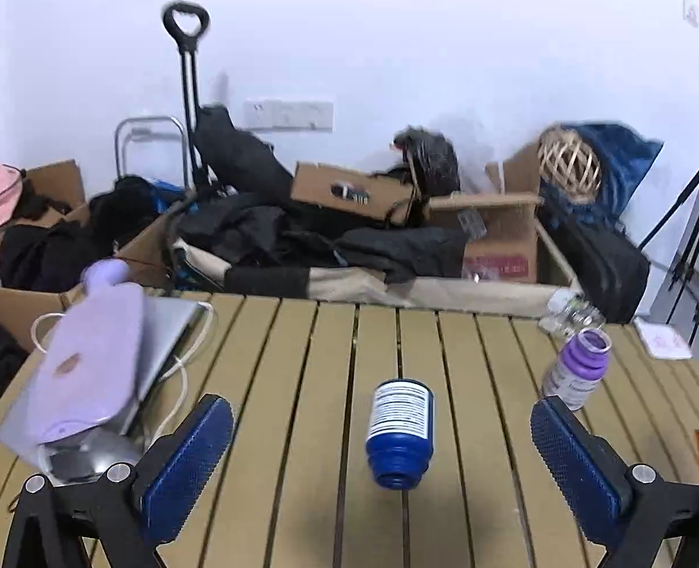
- What's the range from the camera to the point at x=382, y=114?
- 87.0 cm
- whats closer to the camera the purple bottle at pixel x=579, y=370 or the big wooden table at pixel x=325, y=504
- the big wooden table
- Distance from the big wooden table at pixel x=325, y=504 to the blue bottle at pixel x=399, y=432?
- 10.4 cm
- Can you tell how far the blue bottle at pixel x=399, y=432 is from the camera?
- 26.2 cm
- Give the depth of the point at x=619, y=348 relative to the camera.
- 44.4 cm
- Tell me how far into the scene the point at x=85, y=404 sits, measured from the camera.
- 27.1 cm
